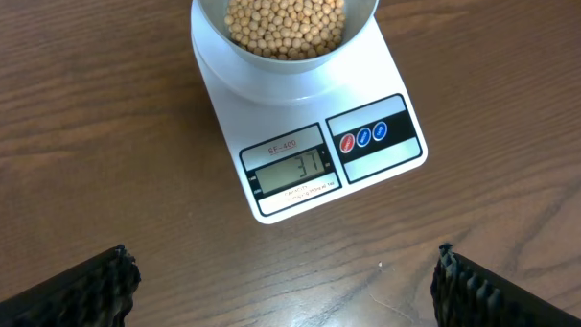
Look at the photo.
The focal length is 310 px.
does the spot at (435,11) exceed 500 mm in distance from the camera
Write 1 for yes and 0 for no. 0
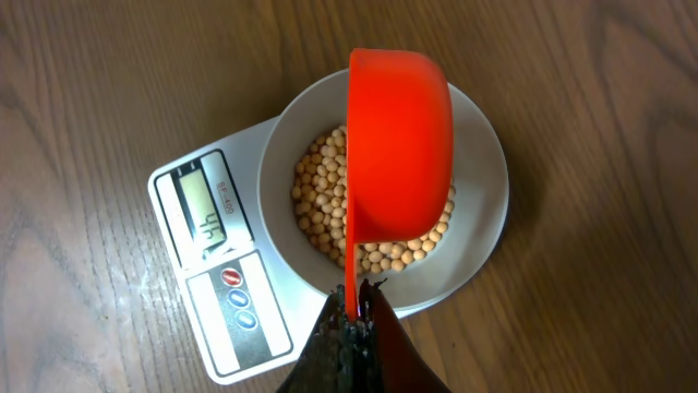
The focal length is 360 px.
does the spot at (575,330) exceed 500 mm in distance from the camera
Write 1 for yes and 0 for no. 0
